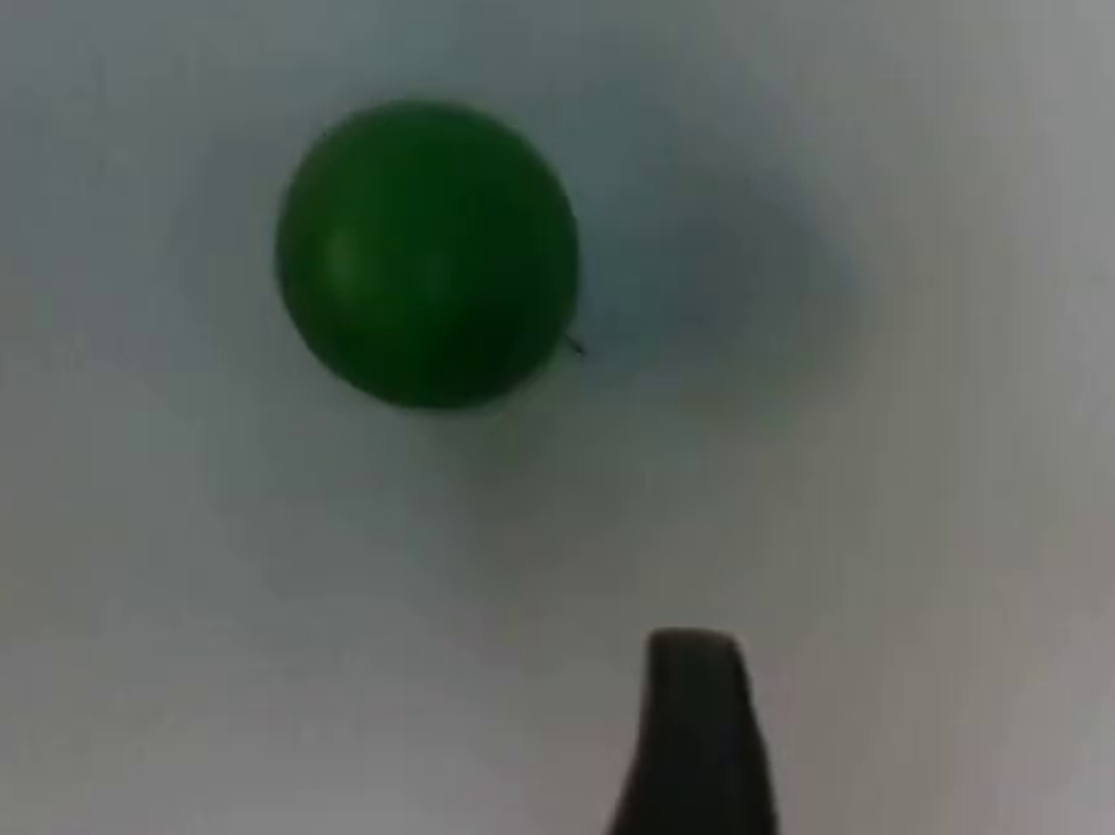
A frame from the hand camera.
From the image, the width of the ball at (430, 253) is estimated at 0.044 m.
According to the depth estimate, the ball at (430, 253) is 0.202 m from the camera.
